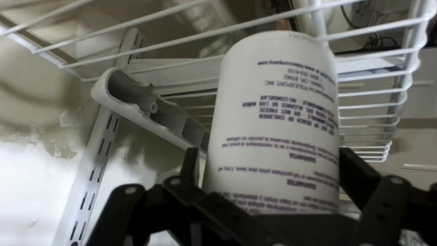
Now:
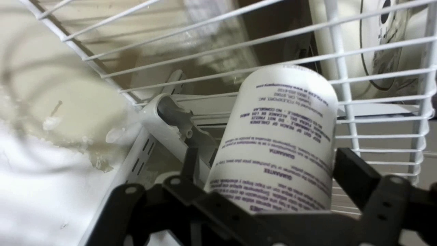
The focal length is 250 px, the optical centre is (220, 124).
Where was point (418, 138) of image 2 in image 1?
[399, 92]
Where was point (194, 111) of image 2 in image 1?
[154, 83]
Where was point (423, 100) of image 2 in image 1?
[410, 54]
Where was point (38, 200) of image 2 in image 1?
out of view
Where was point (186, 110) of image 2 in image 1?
[144, 83]
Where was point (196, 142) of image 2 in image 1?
[165, 114]
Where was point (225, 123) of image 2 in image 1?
[193, 92]
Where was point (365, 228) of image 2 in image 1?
on the gripper
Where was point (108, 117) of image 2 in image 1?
[57, 98]
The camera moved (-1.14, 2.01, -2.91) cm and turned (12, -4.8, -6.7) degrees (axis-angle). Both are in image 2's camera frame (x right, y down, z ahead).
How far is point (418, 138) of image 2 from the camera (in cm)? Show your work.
Same point in image 1: (399, 92)
Lens distortion: small
Without the rotation = (399, 92) rotated by (-12, 4.8, 6.7) degrees = (433, 168)
Shift in y = 168 - 138 = 30 px
Pixels from centre = 168 - 124 = 44 px
Depth = (focal length × move down - pixels from centre × move ahead) / shift = (250 × 2.01 - 44 × (-2.91)) / 30 = (502.5 - (-128.04)) / 30 = 630.54 / 30 = 21.0 cm
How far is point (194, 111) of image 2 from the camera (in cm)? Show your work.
Same point in image 1: (154, 83)
Lens distortion: small
Without the rotation = (154, 83) rotated by (-12, 4.8, 6.7) degrees = (179, 130)
Shift in y = 130 - 111 = 19 px
Pixels from centre = 130 - 124 = 6 px
Depth = (focal length × move down - pixels from centre × move ahead) / shift = (250 × 2.01 - 6 × (-2.91)) / 19 = (502.5 - (-17.46)) / 19 = 519.96 / 19 = 27.4 cm
